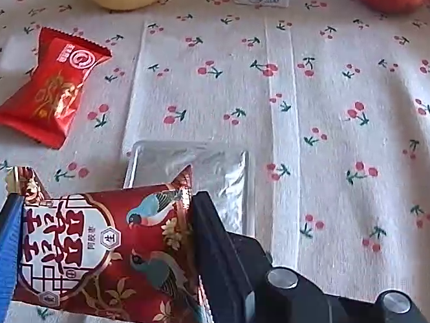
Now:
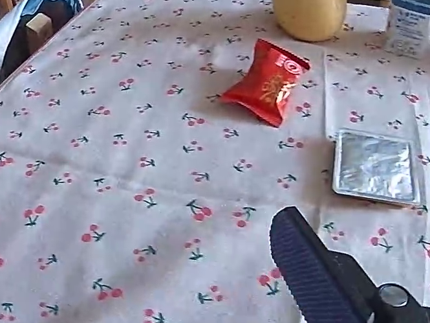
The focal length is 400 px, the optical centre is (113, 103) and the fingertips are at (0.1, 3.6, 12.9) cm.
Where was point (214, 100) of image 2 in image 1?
out of view
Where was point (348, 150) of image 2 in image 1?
[143, 178]
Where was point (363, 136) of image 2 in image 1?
[173, 149]
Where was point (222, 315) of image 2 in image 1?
out of view
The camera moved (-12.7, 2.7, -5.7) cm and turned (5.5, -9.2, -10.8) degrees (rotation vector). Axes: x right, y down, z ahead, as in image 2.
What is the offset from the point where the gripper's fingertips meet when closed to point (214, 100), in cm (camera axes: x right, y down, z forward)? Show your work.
In image 1: out of view, so can't triangulate
Depth by eye ≈ 32.3 cm
Right of the camera ≈ 8.3 cm
Down from the camera ≈ -0.3 cm
From the fingertips = (right, down, depth) − fingertips = (8.3, -0.3, 32.3) − (0.1, 3.6, 12.9) = (8.2, -3.9, 19.4) cm
If I closed now, would that point be between the fingertips? no
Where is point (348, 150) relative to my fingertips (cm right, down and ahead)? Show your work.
In image 1: (143, 178)
Lens distortion: too large to triangulate
Depth by eye ≈ 24.2 cm
Right of the camera ≈ 16.3 cm
Down from the camera ≈ 3.3 cm
From the fingertips = (right, down, depth) − fingertips = (16.3, 3.3, 24.2) − (0.1, 3.6, 12.9) = (16.2, -0.3, 11.3) cm
If I closed now, would that point be between the fingertips? no
